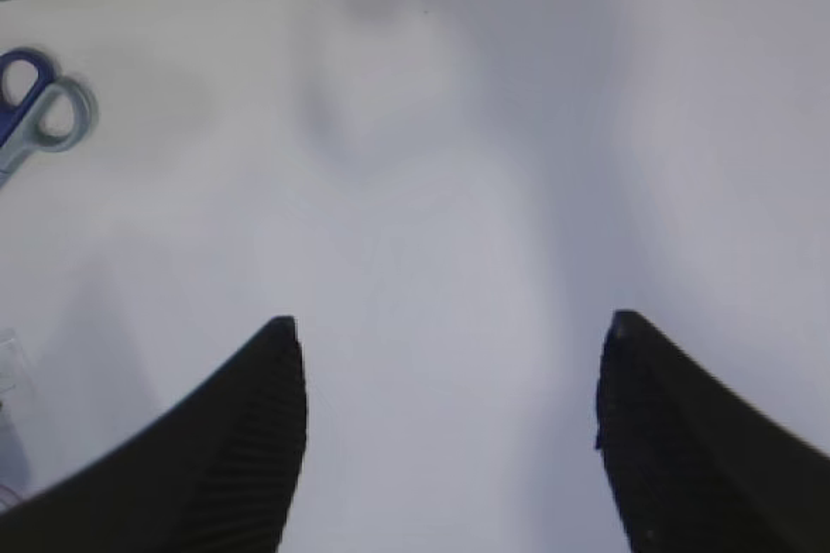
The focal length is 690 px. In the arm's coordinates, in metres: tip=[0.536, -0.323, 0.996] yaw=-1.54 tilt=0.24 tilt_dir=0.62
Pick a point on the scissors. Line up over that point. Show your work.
Scissors: at (23, 136)
Where the gripper would land: (497, 143)
Error right in the image: about -0.223 m
Error up in the image: about 0.001 m
Image right, in the arm's axes = (cos(yaw), sin(yaw)) = (cos(-1.54), sin(-1.54)) = (0.031, -1.000)
Image up, in the arm's axes = (-sin(yaw), cos(yaw)) = (1.000, 0.031)
Move = error right * image right + error up * image up = -0.223 * (0.031, -1.000) + 0.001 * (1.000, 0.031) = (-0.006, 0.223) m
New position = tip + move = (0.536, -0.323) + (-0.006, 0.223) = (0.530, -0.100) m
Distance to move = sqrt((-0.006)^2 + 0.223^2) = 0.223 m
Already lined up (within 0.02 m)? 0.223 >= 0.02, so no
